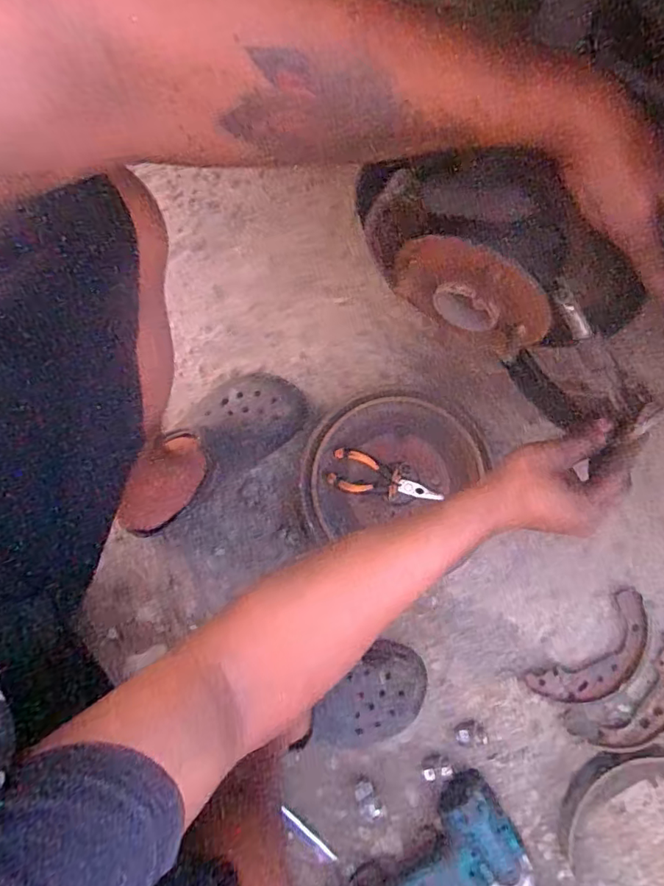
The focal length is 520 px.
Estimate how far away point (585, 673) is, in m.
0.629
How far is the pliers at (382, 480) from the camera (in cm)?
68.0
